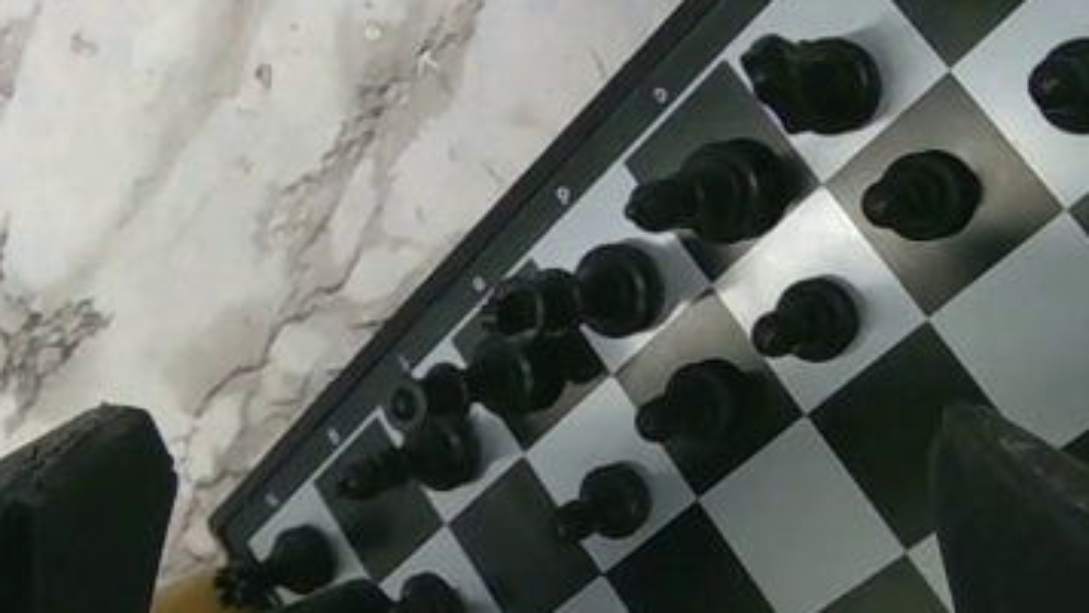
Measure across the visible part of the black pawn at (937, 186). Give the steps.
Real size ≈ 1.7 cm
Opposite edges: (894, 230), (963, 161)
Size in the image = sqrt((963 - 894)^2 + (230 - 161)^2) = 98 px
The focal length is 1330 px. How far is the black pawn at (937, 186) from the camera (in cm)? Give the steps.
Depth = focal length * real size / size in the image = 1330 * 1.7 / 98 = 23.1 cm
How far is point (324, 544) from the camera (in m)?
0.34
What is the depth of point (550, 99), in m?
0.30
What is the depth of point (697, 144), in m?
0.26
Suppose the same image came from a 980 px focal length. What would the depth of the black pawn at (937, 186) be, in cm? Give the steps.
Depth = focal length * real size / size in the image = 980 * 1.7 / 98 = 17.0 cm
